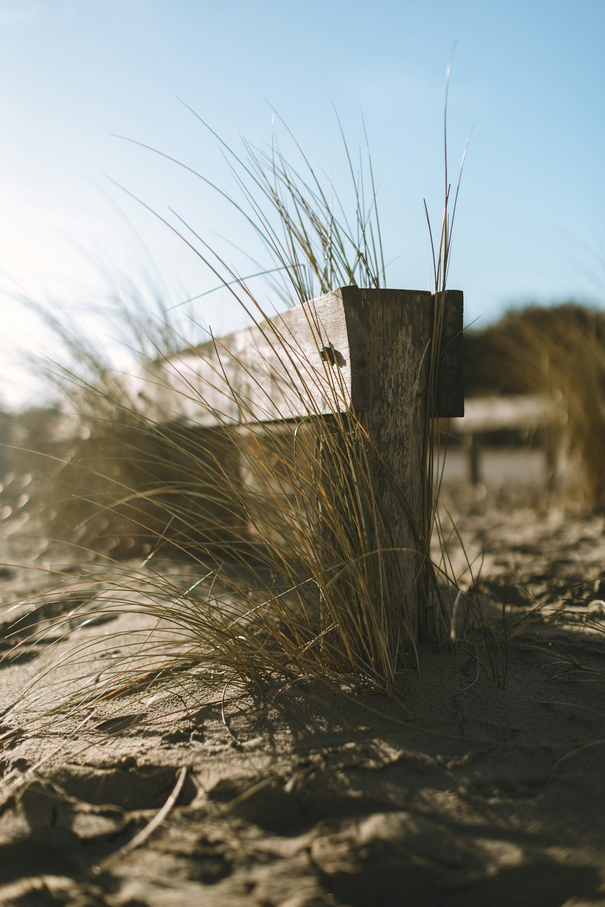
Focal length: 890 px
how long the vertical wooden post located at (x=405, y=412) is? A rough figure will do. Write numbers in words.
Forty-five centimetres
